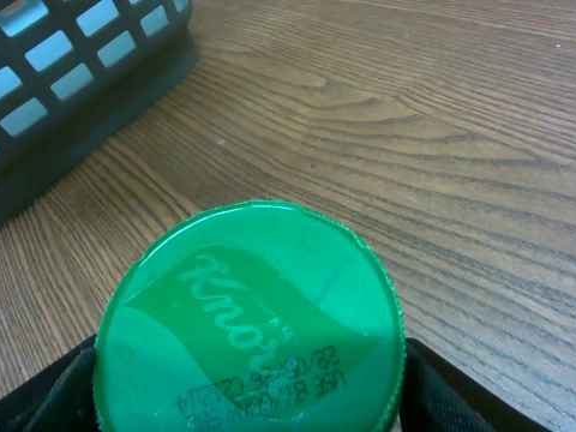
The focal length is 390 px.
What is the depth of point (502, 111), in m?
0.203
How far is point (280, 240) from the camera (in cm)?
8.9
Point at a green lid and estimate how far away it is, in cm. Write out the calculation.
Pixel: (251, 342)
Endpoints: (103, 316), (401, 316)
Span in the image = 401 - 103 = 298 px
Actual span ≈ 6.3 cm
Depth = focal length · actual span / span in the image = 390 · 6.3 / 298 = 8.2 cm
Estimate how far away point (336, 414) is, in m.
0.066
